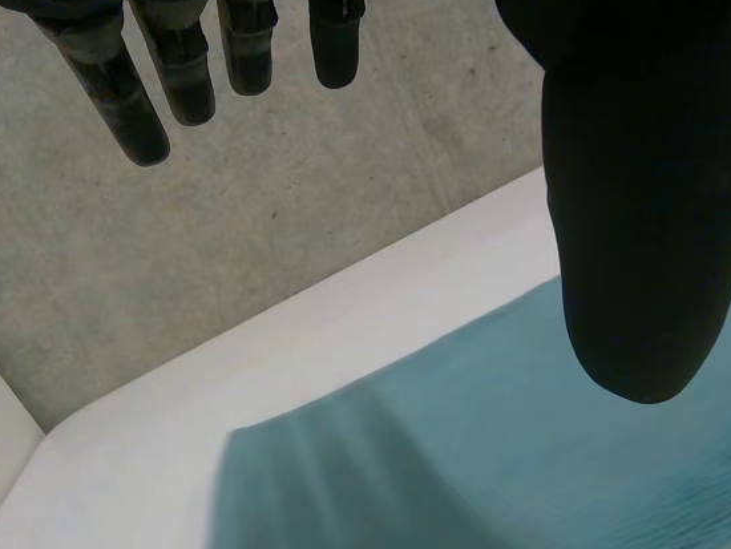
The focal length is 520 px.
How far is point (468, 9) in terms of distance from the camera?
65.9 centimetres

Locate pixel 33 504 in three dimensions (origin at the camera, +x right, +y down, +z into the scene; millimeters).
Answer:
(-281, 195, 428)

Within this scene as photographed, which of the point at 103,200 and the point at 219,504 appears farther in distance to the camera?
the point at 103,200

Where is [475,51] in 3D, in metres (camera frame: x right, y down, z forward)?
(0.139, -0.285, 0.672)

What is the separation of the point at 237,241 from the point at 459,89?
34.2cm

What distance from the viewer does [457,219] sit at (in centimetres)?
66.5

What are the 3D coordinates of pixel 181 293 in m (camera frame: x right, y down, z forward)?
(-0.224, 0.023, 0.629)

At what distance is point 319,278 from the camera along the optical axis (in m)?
0.670

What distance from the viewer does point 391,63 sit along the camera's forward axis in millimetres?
645

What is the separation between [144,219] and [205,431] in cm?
29.2

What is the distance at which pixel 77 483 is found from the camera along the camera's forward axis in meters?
0.427

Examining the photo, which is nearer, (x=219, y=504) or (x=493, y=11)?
(x=219, y=504)

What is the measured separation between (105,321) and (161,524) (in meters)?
0.357

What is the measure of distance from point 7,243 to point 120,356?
0.176m

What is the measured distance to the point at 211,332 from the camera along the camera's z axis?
2.113ft

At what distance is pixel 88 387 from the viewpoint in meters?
0.620

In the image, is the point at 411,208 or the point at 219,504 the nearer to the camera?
the point at 219,504

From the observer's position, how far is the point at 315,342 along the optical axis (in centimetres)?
49.6

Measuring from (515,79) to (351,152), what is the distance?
24.2 centimetres

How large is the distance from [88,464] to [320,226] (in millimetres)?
364

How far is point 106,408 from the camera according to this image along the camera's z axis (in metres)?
0.571
